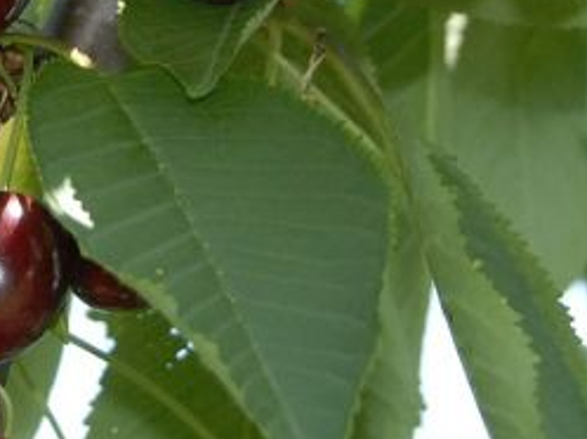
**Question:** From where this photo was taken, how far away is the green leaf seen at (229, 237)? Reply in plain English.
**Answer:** Approximately 51.8 centimetres.

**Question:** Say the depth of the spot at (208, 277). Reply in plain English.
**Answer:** It's about 51.1 centimetres away.

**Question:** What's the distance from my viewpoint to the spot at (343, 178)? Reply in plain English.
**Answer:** That's 53.1 centimetres.

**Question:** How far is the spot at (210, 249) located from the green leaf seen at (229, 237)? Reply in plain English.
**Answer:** I'd say 0.4 centimetres.

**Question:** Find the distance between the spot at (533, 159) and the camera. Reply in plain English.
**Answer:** The spot at (533, 159) sits about 82.6 centimetres away.

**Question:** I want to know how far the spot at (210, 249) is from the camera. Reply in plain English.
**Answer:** Depth: 51.5 centimetres.

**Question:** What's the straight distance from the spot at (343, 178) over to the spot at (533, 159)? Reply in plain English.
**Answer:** Close to 30.1 centimetres.

